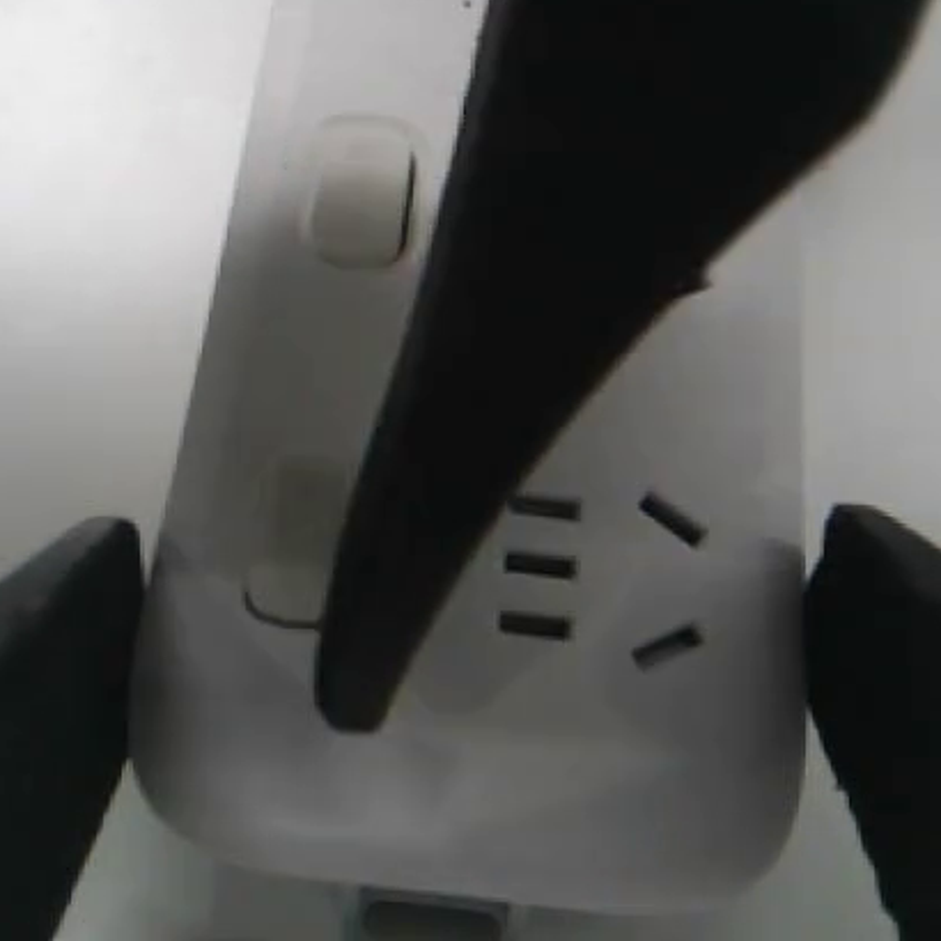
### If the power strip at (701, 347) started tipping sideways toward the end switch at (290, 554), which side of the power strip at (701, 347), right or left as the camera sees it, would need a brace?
Left

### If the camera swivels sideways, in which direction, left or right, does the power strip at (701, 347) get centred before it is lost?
Right

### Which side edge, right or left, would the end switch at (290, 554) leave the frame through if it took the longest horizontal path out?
Right

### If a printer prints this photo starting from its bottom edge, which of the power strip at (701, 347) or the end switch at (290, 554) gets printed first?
The end switch

